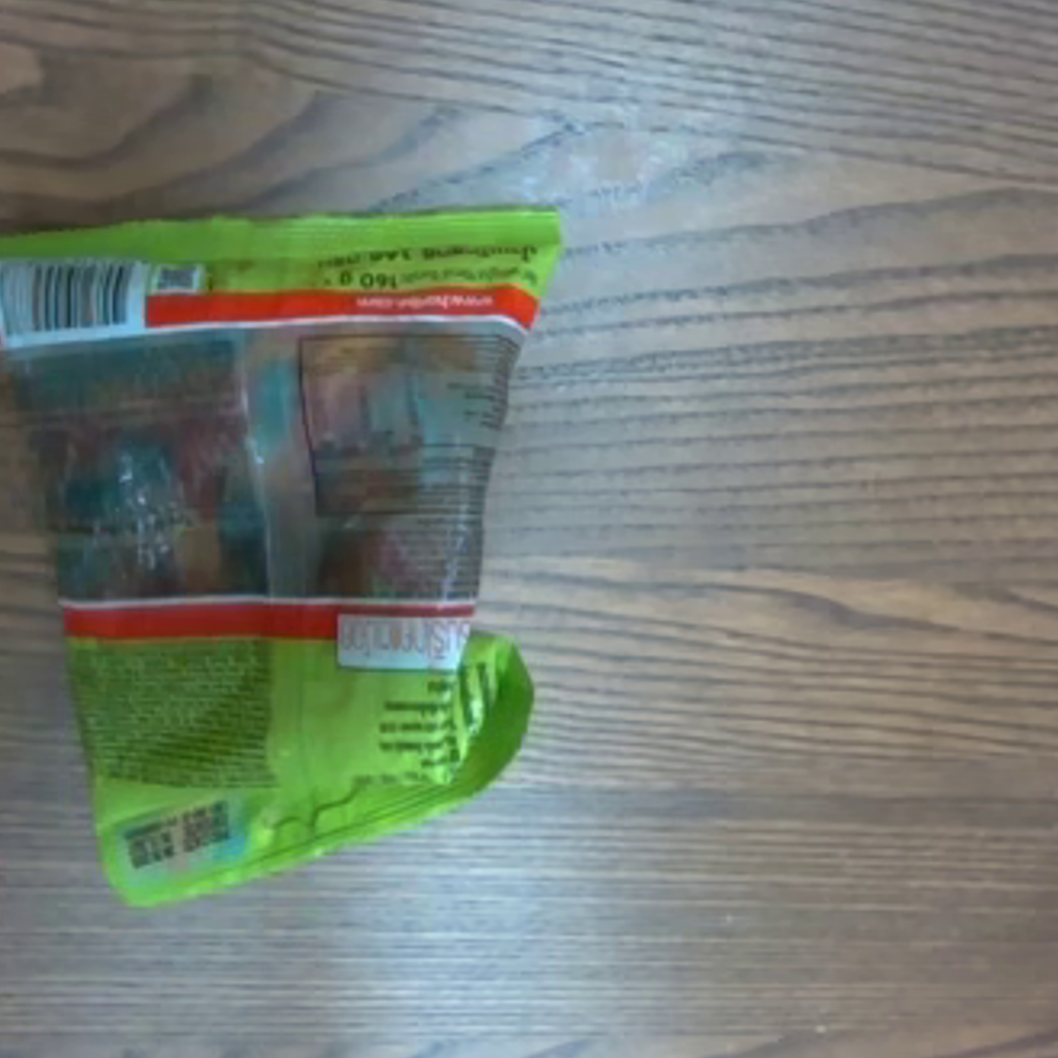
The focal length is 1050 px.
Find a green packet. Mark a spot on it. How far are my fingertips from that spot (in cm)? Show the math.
Where the fingertips would meet: at (514, 861), depth: about 9.5 cm
Green packet: at (258, 361), depth: about 24.5 cm
Ahead = object depth - fingertip depth = 24.5 - 9.5 = 15.0 cm
Right of the fingertips: about -6.1 cm
Down from the fingertips: about -6.4 cm
Distance = sqrt(ahead^2 + right^2 + down^2) = sqrt(15.0^2 + (-6.1)^2 + (-6.4)^2) = 17.4 cm
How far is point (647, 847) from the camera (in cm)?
33.1
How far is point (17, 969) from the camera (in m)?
0.307
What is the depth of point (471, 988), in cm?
33.3
